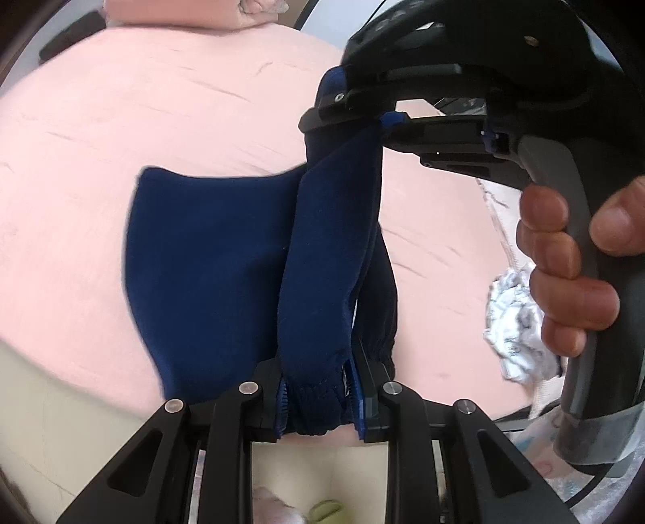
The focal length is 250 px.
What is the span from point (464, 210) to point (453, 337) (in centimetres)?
36.3

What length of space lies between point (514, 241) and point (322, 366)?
0.805 m

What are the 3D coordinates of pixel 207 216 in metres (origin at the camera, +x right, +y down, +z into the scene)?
(-0.089, -0.048, 0.181)

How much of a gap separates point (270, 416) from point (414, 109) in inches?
40.23

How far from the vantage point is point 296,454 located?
0.537ft

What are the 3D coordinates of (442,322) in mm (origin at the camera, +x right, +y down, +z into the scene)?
(167, 62, 306)

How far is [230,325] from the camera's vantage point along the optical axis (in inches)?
6.27

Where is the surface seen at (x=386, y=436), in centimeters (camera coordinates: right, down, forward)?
(2.1, 5.0, 6.4)

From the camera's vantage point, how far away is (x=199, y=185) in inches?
7.44

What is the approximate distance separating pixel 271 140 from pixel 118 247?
0.234 meters

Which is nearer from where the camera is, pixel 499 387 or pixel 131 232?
pixel 131 232

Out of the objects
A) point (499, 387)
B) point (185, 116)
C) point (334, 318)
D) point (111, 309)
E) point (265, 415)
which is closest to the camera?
point (265, 415)

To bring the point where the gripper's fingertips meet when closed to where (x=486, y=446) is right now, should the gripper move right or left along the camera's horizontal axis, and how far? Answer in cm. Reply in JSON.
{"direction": "right", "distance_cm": 4.8}

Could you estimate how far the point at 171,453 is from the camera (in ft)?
0.142

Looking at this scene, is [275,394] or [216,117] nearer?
[275,394]

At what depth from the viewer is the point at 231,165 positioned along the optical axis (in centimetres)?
24.8

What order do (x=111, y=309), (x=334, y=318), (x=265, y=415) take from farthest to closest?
(x=111, y=309) → (x=334, y=318) → (x=265, y=415)

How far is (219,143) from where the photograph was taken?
25.3 centimetres

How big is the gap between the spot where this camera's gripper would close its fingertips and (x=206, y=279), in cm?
9.4

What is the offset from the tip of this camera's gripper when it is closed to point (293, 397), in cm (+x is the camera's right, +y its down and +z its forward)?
(-0.9, 0.9, -4.8)

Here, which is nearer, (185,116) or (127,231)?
(127,231)

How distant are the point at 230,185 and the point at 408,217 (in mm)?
276

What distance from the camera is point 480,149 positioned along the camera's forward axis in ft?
0.234

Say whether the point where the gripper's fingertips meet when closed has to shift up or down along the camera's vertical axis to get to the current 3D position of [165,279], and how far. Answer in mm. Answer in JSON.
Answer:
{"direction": "up", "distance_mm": 33}

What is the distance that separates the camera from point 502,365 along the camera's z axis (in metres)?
0.330

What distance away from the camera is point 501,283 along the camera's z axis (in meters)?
0.389

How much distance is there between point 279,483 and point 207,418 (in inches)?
5.75
